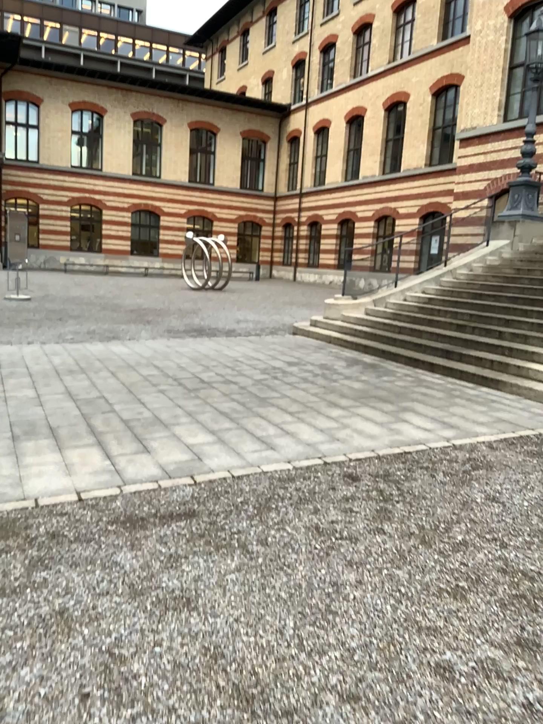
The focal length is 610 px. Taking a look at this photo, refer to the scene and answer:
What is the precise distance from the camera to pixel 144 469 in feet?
13.6

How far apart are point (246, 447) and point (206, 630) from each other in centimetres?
228

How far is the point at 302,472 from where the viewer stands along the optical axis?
4.25 m

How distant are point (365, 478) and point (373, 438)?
0.83 m

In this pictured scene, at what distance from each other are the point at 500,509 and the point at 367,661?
5.79 feet

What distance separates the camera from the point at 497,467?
443 centimetres

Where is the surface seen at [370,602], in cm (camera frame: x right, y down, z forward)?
(44, 108, 264)

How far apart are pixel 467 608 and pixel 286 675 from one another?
924mm

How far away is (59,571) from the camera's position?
2.84 meters

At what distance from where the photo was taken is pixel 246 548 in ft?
10.2

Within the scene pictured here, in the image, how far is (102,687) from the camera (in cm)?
207

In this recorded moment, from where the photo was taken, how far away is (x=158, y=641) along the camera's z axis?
7.63ft

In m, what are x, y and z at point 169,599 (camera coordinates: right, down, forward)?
(-0.44, 1.06, 2.62)

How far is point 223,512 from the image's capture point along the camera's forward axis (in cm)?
356

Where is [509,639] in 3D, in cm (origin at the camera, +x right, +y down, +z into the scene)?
(95, 114, 242)

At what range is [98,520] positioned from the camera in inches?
134
